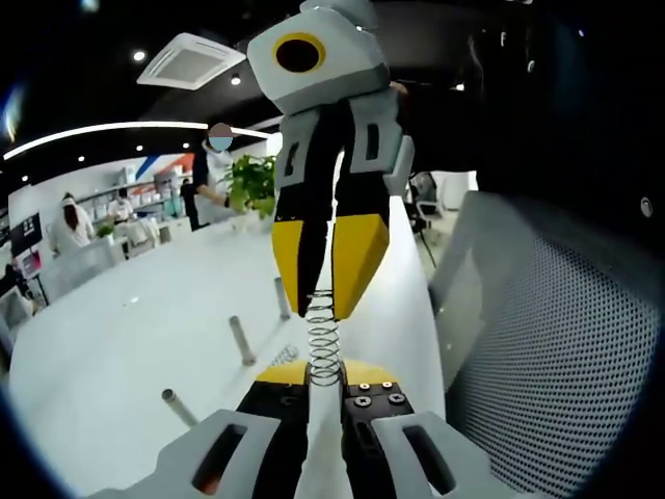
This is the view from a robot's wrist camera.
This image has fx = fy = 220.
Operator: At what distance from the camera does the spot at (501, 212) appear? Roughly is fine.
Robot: About 191 mm from the camera.
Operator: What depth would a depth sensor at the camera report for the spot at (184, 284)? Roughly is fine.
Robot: Somewhere near 428 mm.
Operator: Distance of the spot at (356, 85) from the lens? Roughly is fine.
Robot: Maybe 100 mm.
